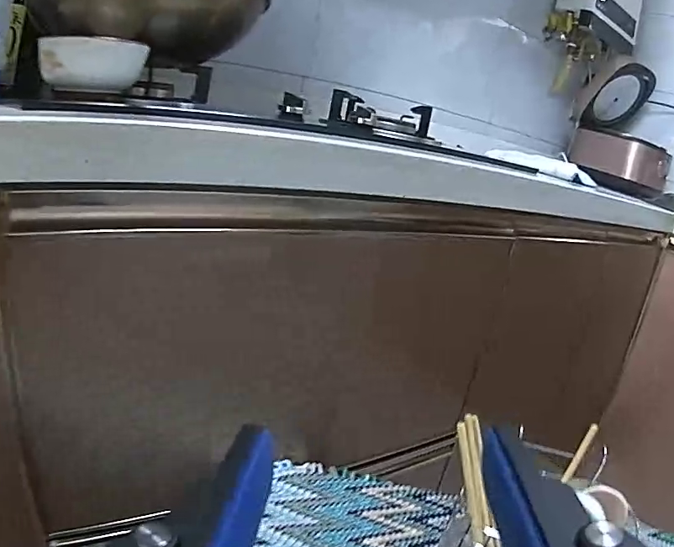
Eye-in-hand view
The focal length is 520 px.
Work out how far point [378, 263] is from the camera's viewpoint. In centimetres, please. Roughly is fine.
Roughly 52 centimetres

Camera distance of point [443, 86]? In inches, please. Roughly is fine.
Roughly 47 inches

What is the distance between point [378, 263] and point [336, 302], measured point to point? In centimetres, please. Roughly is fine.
Roughly 6 centimetres

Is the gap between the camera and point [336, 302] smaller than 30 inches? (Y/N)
Y

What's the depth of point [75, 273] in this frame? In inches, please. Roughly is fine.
Roughly 14 inches

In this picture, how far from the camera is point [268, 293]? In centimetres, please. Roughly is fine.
Roughly 45 centimetres

